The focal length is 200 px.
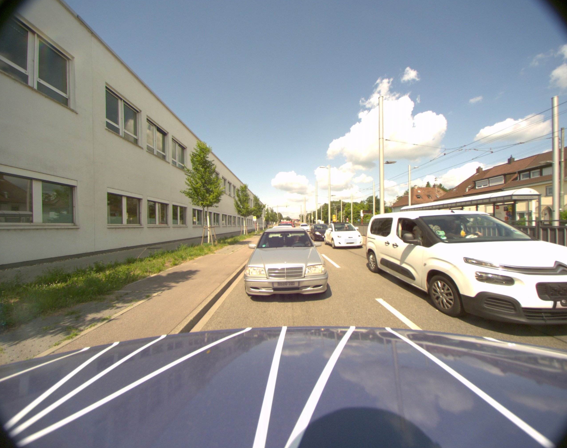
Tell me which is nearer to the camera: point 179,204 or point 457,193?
point 179,204

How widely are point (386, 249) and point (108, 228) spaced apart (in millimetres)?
12105

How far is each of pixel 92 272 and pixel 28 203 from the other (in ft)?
12.4

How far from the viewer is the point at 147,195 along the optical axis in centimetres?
1244

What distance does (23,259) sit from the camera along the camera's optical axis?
21.5 ft

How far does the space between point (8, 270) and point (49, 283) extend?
3.08 m

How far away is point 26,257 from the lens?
261 inches

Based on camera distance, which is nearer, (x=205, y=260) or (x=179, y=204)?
(x=205, y=260)

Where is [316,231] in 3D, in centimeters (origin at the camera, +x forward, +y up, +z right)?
(1692, -67, 277)

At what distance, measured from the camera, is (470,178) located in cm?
3820

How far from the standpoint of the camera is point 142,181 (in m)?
12.1

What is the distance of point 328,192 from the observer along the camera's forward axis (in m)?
26.2

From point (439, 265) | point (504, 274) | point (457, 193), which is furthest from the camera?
point (457, 193)

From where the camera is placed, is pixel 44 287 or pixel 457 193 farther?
pixel 457 193

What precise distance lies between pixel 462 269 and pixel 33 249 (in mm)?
11680

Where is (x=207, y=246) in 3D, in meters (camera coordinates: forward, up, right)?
(11.54, -1.32, -4.36)

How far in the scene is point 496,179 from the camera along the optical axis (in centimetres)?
3065

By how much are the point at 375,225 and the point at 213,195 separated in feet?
30.9

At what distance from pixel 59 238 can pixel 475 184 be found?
4933cm

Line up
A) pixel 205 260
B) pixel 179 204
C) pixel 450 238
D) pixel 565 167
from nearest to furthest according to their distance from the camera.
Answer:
1. pixel 450 238
2. pixel 205 260
3. pixel 179 204
4. pixel 565 167

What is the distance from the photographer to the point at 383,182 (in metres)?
12.0

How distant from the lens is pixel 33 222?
6.96 meters

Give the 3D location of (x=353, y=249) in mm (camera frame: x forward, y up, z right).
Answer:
(11940, -1526, 4157)
